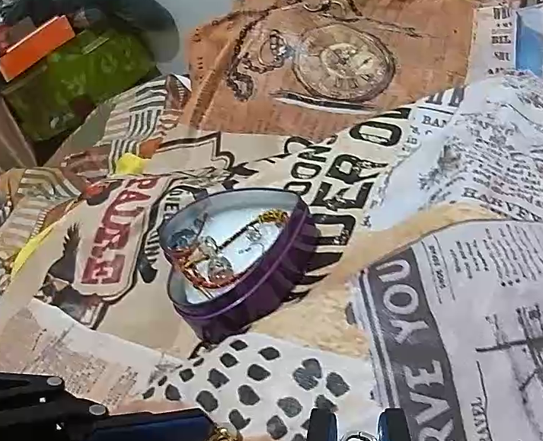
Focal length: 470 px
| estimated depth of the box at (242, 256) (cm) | 28.6 |
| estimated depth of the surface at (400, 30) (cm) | 61.9 |
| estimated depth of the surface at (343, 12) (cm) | 62.9 |
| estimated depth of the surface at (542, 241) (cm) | 22.0 |
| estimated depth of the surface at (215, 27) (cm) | 64.9 |
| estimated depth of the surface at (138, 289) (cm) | 34.6 |
